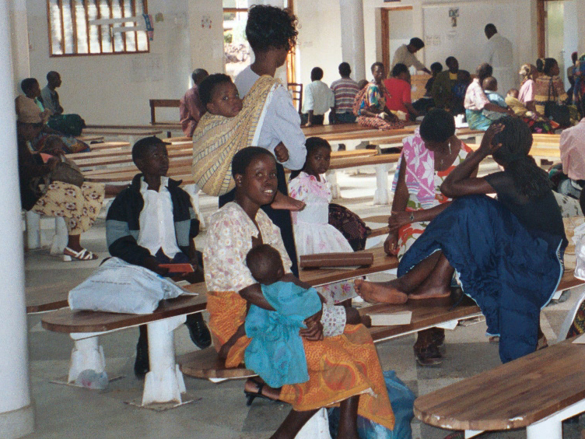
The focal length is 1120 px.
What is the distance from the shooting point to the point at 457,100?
49.7ft

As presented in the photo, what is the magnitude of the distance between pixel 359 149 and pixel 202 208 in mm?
2435

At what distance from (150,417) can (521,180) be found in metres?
1.75

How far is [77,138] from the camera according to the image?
12.7 m

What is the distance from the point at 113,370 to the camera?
210 inches

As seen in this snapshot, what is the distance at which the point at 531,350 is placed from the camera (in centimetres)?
431

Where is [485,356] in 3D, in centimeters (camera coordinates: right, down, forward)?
(89, 64, 514)

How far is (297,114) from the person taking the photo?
4.70 meters

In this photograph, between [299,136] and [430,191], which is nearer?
[299,136]

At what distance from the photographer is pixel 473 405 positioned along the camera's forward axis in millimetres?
3064

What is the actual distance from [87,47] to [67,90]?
0.80 meters

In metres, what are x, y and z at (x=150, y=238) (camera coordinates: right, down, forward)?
(-0.63, 0.09, 5.09)

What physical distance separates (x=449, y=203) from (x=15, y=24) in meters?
10.4

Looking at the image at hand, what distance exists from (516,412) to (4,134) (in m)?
2.14

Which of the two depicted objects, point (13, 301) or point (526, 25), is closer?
point (13, 301)

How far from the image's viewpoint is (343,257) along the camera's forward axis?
5.12 metres

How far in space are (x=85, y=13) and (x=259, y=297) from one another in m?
15.3

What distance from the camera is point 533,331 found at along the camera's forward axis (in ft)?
14.2

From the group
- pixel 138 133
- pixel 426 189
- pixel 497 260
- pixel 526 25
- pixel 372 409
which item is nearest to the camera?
pixel 372 409

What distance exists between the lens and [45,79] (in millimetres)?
17885

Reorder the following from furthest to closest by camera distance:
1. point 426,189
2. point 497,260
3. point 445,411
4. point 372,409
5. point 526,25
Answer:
point 526,25, point 426,189, point 497,260, point 372,409, point 445,411

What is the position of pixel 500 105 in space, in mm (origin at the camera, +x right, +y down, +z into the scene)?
(2472, -1357, 13218)

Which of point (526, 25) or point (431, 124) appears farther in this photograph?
point (526, 25)
